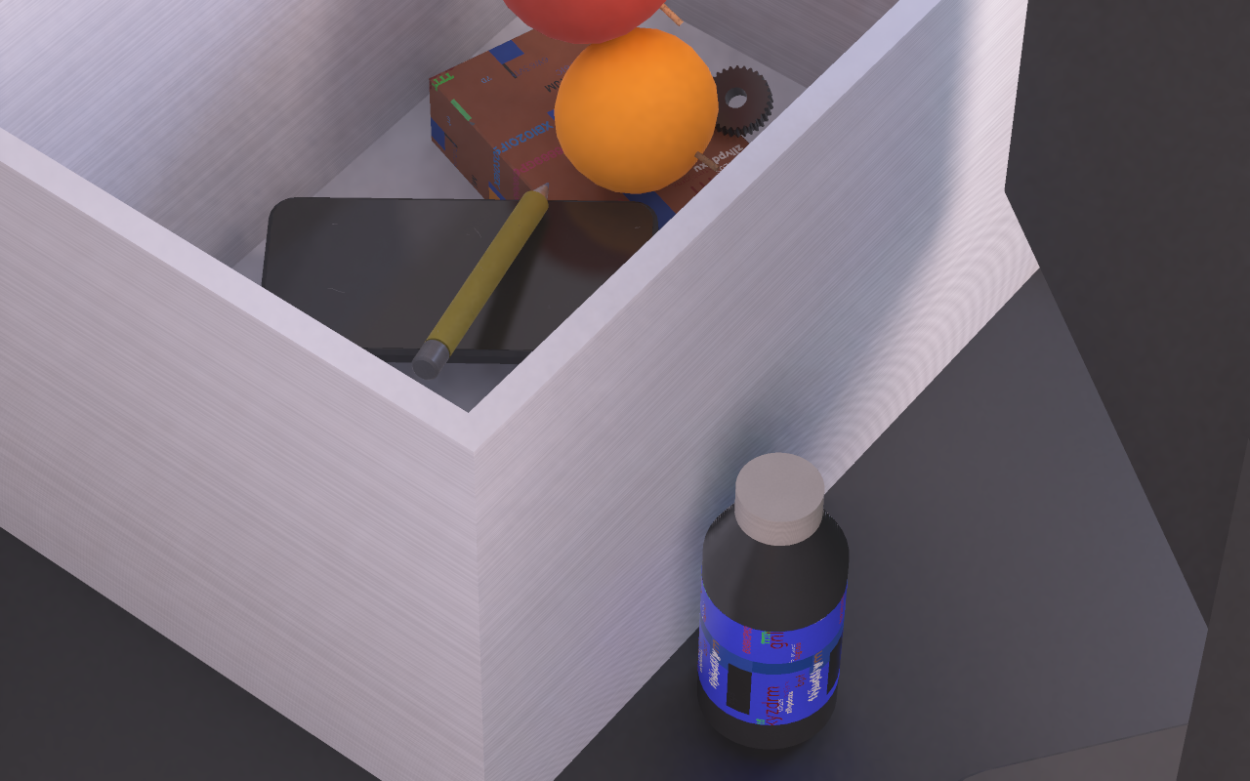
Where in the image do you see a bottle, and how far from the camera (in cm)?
[772,607], 129.9 cm

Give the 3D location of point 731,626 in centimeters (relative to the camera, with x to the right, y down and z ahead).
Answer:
(3.7, 8.1, 131.4)

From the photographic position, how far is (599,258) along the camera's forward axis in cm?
145.3

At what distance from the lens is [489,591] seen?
48.28 inches

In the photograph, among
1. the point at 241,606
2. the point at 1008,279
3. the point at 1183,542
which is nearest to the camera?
the point at 1183,542

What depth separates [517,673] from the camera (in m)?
1.278

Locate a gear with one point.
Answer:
(752,106)

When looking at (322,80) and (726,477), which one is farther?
(322,80)

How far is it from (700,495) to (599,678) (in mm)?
74

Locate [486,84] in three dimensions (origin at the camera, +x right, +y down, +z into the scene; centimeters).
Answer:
(-5.5, -12.2, 151.9)

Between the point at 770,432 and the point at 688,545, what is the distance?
0.050 metres

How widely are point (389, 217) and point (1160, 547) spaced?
319mm

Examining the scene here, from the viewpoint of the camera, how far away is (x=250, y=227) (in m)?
1.501

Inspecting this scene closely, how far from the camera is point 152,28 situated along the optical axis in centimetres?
137.4

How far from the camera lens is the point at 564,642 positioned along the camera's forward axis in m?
1.299

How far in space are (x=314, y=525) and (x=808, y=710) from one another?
201 millimetres

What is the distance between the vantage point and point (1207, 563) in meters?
1.235

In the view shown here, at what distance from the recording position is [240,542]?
1.305 metres

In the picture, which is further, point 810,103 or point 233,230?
point 233,230
